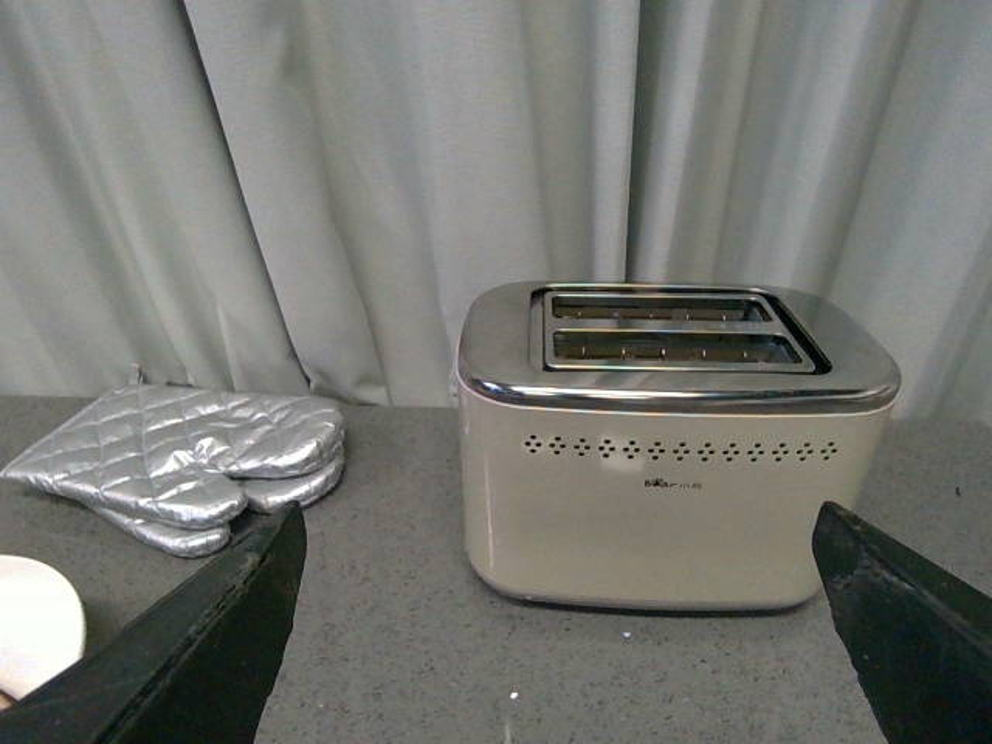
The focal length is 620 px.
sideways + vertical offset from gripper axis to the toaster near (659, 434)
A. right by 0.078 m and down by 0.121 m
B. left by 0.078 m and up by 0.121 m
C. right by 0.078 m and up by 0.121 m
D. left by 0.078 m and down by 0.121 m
A
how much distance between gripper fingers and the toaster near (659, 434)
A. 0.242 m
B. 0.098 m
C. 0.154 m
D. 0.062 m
A
